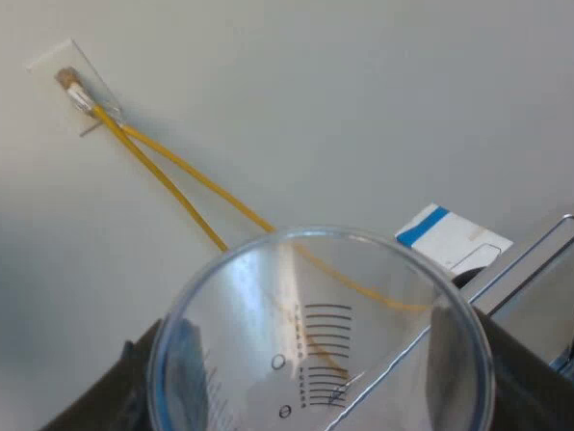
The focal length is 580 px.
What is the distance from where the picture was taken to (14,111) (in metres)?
0.837

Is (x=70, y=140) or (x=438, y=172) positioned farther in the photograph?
(x=438, y=172)

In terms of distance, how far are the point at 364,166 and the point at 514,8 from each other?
0.411 meters

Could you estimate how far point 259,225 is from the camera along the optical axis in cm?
103.3

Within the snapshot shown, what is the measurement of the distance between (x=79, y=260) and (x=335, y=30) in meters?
0.568

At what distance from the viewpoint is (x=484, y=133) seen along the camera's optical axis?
1.167 m

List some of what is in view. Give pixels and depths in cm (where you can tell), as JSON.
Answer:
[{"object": "paintbrush", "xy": [78, 87], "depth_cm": 81.3}, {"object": "clear measuring glass", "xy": [324, 347]}]

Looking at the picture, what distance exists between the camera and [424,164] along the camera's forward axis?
1.150m

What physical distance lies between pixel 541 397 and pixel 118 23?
0.876m

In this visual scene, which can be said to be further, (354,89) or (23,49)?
(354,89)

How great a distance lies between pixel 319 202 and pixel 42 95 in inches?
19.51

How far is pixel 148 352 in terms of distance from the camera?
98mm

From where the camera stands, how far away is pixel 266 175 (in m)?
1.031

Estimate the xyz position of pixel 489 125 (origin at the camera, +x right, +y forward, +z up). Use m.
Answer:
(0.405, 1.166, 0.179)

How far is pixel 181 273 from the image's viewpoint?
1.033m

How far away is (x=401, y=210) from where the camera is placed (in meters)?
1.166

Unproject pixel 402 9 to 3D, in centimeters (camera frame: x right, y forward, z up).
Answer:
(20.1, 102.8, 36.0)

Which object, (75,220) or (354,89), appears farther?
(354,89)
